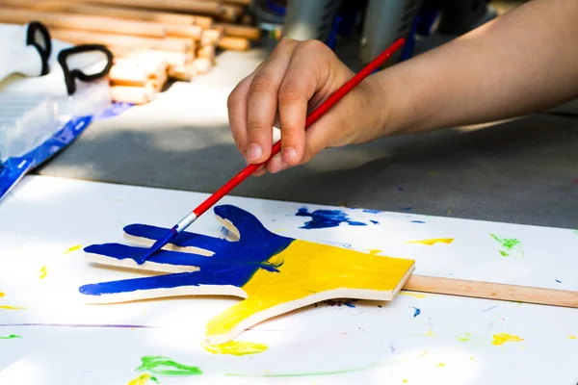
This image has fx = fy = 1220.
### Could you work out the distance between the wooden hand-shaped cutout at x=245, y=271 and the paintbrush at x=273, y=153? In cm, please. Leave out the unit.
6.2

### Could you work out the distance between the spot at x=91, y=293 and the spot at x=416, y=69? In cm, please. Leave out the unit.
24.0

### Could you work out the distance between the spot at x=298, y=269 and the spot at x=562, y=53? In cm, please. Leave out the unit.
25.2

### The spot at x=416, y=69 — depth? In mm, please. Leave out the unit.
707

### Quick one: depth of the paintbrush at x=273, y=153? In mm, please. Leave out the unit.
613

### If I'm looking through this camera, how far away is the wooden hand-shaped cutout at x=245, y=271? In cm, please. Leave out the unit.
59.8

